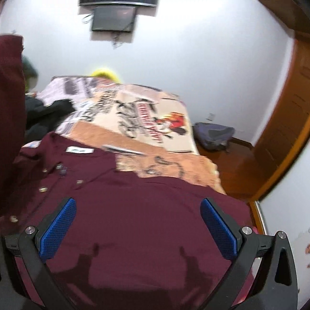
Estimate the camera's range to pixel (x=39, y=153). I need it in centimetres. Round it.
25
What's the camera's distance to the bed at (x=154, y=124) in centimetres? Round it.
61
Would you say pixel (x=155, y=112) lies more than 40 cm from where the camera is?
Yep.
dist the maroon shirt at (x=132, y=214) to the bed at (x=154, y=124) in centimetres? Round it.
46
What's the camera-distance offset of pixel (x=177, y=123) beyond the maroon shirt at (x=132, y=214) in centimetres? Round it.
47
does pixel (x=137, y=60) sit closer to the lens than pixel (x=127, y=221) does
Nope.
